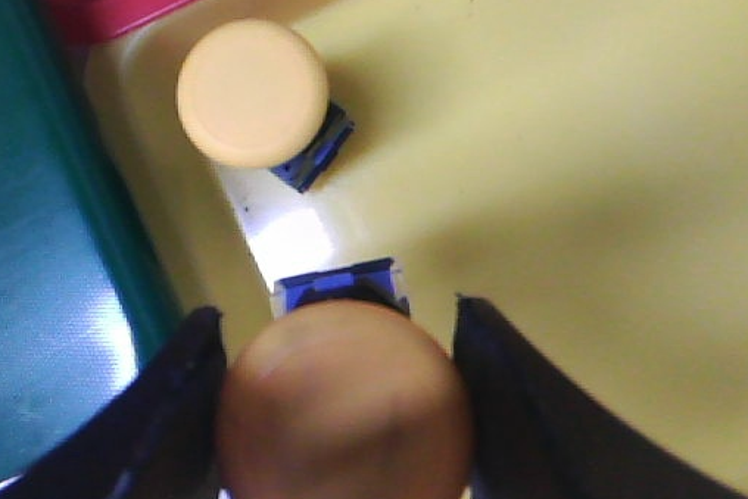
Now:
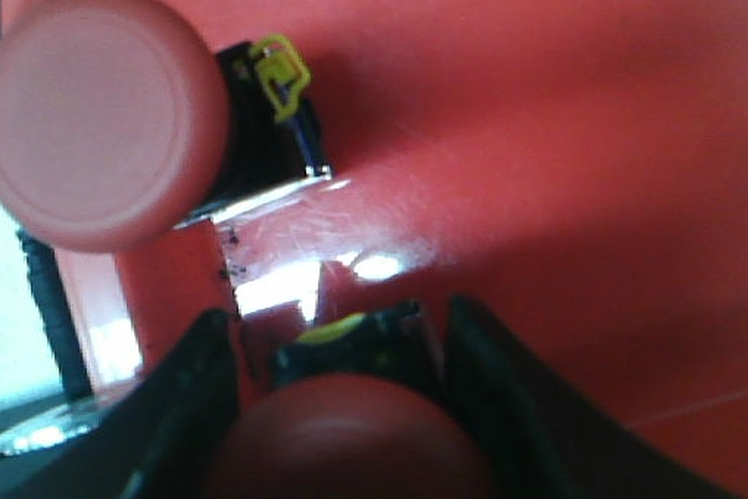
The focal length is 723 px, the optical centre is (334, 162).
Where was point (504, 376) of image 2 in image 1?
on the gripper
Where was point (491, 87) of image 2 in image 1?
out of view
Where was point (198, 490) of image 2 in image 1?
on the gripper
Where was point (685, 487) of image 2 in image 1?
on the gripper
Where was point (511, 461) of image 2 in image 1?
on the gripper
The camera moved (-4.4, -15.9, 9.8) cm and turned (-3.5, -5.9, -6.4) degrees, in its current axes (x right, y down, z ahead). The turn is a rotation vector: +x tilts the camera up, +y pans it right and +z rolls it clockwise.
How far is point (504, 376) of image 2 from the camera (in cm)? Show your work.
Same point in image 1: it moves with the camera, so can't triangulate
Depth by eye ≈ 8.8 cm
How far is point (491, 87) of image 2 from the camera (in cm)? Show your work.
Same point in image 1: out of view, so can't triangulate
Depth by eye ≈ 17.1 cm
